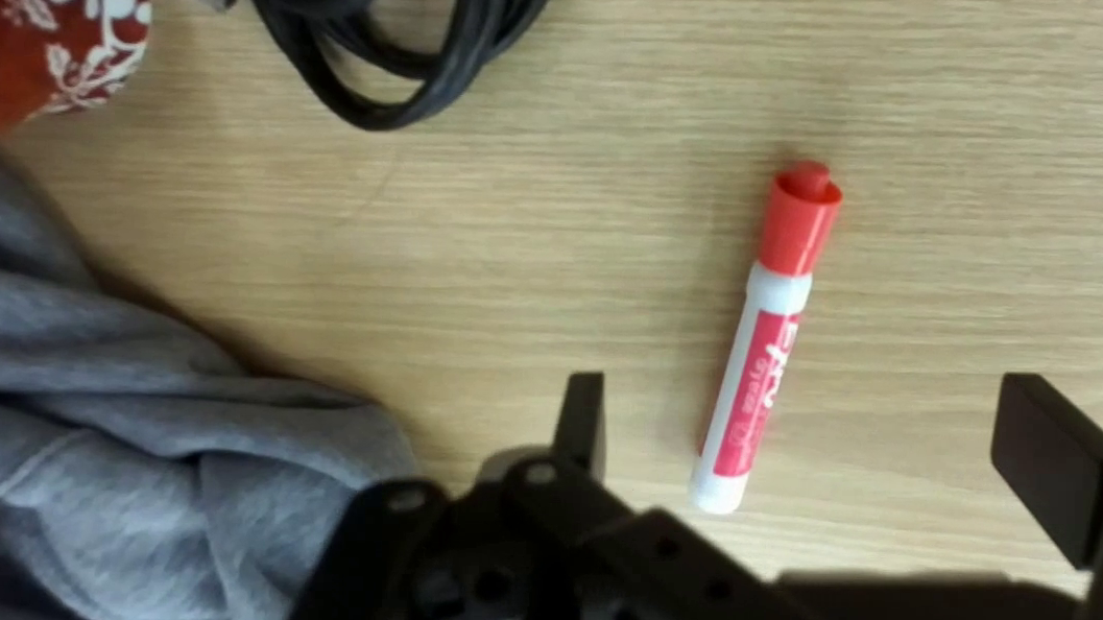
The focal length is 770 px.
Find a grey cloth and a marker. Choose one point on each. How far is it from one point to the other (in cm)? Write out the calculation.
Grey cloth: pixel (177, 468), depth: about 21.2 cm
Marker: pixel (804, 193), depth: about 19.5 cm
Difference across the image: about 18.5 cm
Depth difference = 21.2 - 19.5 = 1.7 cm
Distance = sqrt(difference across the image^2 + depth difference^2) = sqrt(18.5^2 + 1.7^2) = 18.6 cm
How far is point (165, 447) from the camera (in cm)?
21.0
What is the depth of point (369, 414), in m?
0.249
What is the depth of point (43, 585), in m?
0.222
